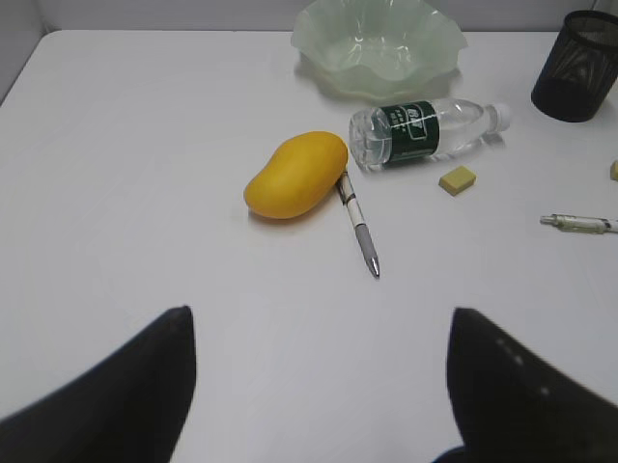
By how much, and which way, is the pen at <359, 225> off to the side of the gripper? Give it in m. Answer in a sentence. The left-right offset of the pen at <359, 225> with respect to the end effector is 0.043 m to the right.
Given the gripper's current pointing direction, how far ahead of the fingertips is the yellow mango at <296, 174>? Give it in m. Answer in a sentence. To be level with the yellow mango at <296, 174>, the gripper must still advance 0.312 m.
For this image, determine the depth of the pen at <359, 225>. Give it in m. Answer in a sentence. Along the camera's viewing axis, the pen at <359, 225> is 0.445 m out.
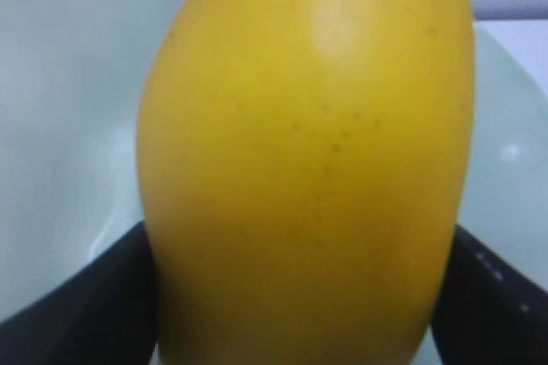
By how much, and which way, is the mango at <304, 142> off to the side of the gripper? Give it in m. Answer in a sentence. The left-right offset of the mango at <304, 142> with respect to the end effector is 0.001 m to the right.
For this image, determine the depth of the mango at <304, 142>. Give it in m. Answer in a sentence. Along the camera's viewing axis, the mango at <304, 142> is 0.075 m out.
